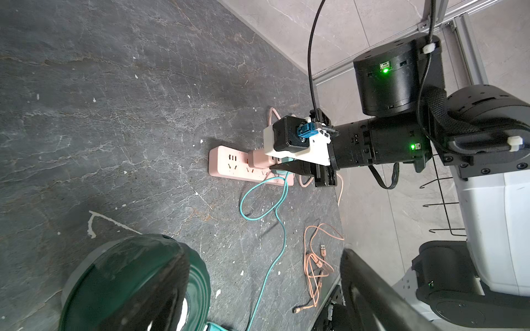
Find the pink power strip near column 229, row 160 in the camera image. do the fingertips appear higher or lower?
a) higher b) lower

b

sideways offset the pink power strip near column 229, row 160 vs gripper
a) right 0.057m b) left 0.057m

b

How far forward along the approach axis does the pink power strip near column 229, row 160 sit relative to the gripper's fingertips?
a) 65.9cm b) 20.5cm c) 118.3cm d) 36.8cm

b

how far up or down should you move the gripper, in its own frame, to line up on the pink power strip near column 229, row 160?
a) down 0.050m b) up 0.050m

a

